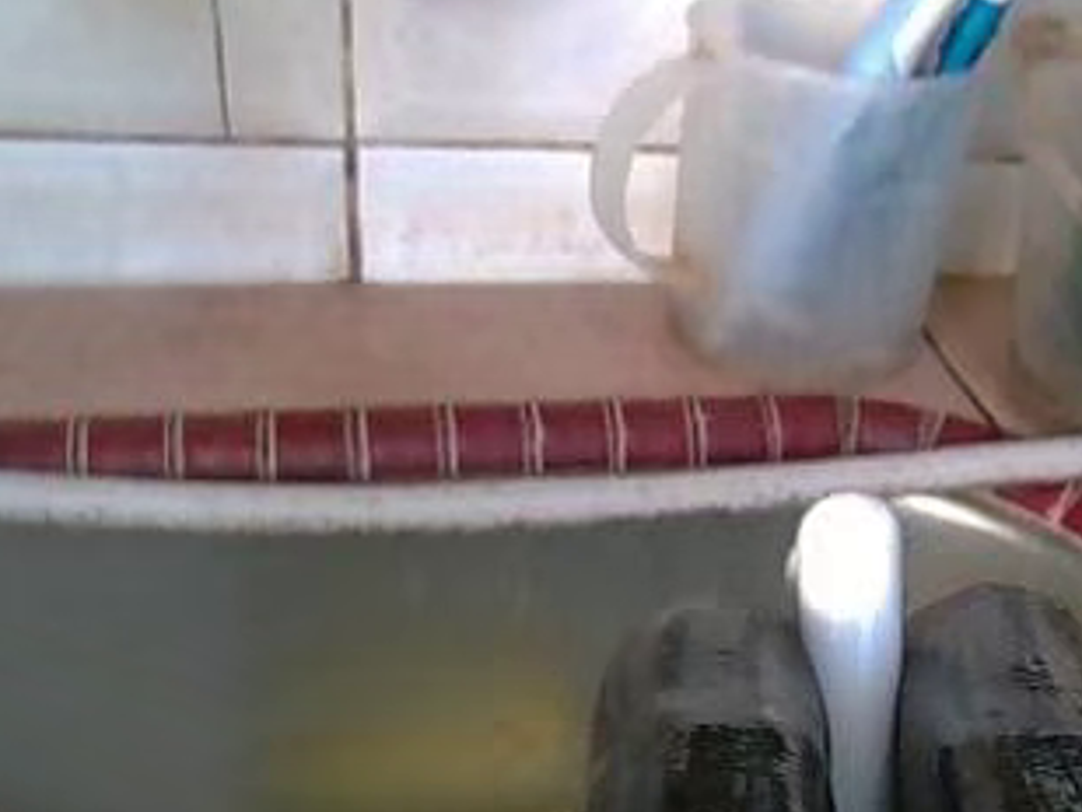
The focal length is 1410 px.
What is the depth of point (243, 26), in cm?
32.7
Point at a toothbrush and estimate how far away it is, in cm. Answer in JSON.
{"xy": [845, 568], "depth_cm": 9.3}
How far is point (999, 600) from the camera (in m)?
0.096
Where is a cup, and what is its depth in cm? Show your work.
Position in the image: (814, 169)
Edge pixels: (598, 134), (948, 224)
Apparent size = sqrt((948 - 598)^2 + (224 - 134)^2) = 361 px
Actual size: about 8.7 cm
Distance from the camera = focal length * actual size / apparent size = 1410 * 8.7 / 361 = 34.0 cm
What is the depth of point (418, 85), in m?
0.346
